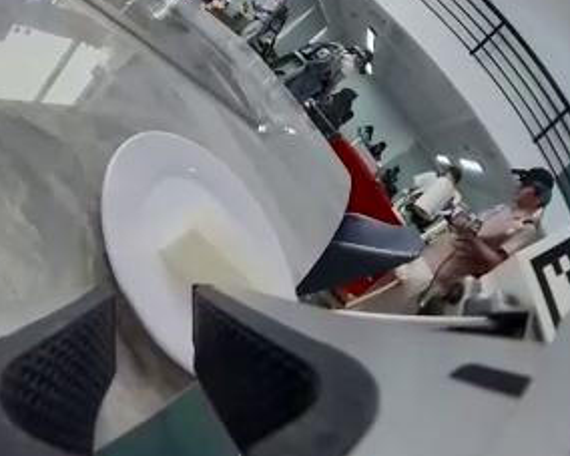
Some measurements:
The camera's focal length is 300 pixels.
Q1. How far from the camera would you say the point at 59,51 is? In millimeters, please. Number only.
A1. 130

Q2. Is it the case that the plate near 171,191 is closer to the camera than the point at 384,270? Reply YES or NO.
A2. YES

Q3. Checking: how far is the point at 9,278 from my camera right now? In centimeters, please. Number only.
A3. 7.3

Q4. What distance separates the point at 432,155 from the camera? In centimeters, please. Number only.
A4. 628.3

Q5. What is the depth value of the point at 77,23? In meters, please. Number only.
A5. 0.158

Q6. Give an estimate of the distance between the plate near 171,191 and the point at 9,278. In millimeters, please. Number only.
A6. 104

